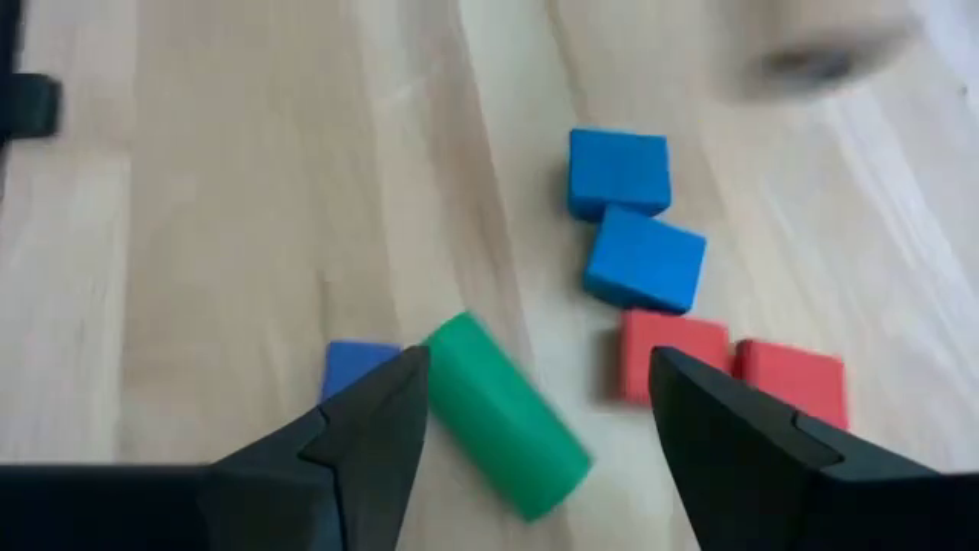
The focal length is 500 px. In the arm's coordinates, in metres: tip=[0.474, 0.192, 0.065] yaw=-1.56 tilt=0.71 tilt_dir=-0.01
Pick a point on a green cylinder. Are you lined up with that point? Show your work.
Green cylinder: pixel (505, 414)
Going straight down, the gripper lands at: (527, 389)
Gap right in the image ≈ -0.007 m
Gap up in the image ≈ -0.008 m
Image right, in the arm's axes = (cos(yaw), sin(yaw)) = (cos(-1.56), sin(-1.56)) = (0.011, -1.000)
Image up, in the arm's axes = (-sin(yaw), cos(yaw)) = (1.000, 0.011)
Move = gap right · image right + gap up · image up = -0.007 · (0.011, -1.000) + (-0.008) · (1.000, 0.011) = (-0.008, 0.007) m
Target = tip + move = (0.474, 0.192) + (-0.008, 0.007) = (0.466, 0.199) m
Distance to move = √((-0.008)² + 0.007²) = 0.011 m
Lined up (within 0.02 m)? 0.011 < 0.02, so yes
